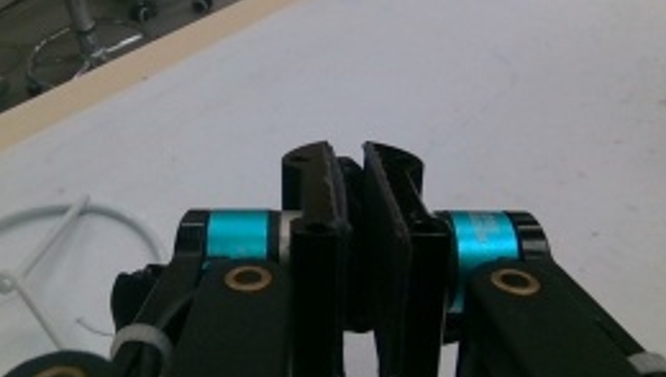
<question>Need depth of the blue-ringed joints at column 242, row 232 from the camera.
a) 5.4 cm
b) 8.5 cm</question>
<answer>b)</answer>
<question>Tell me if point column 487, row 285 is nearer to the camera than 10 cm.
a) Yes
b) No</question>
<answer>a)</answer>
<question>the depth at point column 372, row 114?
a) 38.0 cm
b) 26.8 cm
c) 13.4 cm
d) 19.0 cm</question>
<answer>a)</answer>
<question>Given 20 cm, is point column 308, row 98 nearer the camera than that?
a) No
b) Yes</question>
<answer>a)</answer>
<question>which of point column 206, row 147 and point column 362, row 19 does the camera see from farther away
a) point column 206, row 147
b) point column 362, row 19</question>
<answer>b)</answer>
